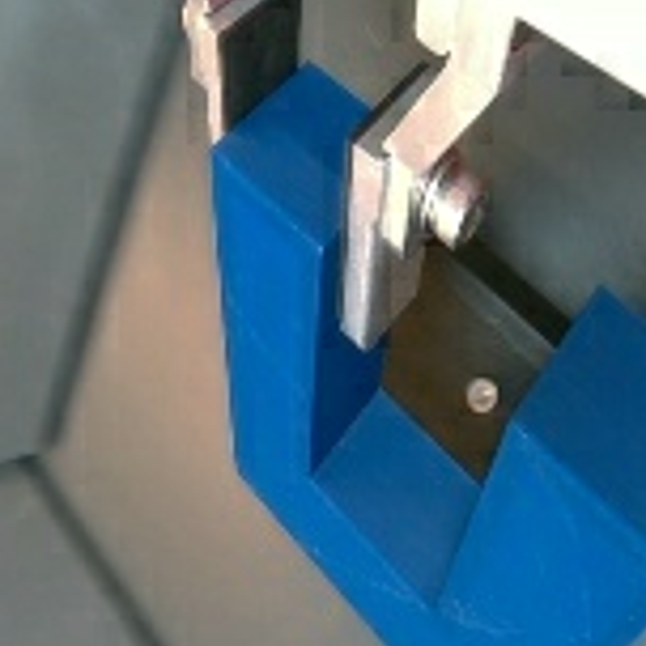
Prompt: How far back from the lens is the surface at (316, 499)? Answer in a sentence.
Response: The z-distance from the camera to the surface at (316, 499) is 17 cm.

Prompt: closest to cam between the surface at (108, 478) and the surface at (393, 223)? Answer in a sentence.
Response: Of the surface at (108, 478) and the surface at (393, 223), nearest the camera position is the surface at (393, 223).

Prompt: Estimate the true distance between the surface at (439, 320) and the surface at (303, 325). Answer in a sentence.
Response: Going straight from the surface at (439, 320) to the surface at (303, 325) covers 13 cm.

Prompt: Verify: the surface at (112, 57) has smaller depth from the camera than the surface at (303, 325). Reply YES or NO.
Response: NO

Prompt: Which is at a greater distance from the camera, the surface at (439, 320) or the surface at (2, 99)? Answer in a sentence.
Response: Seen from the camera, of the surface at (439, 320) and the surface at (2, 99) the further one is the surface at (2, 99).

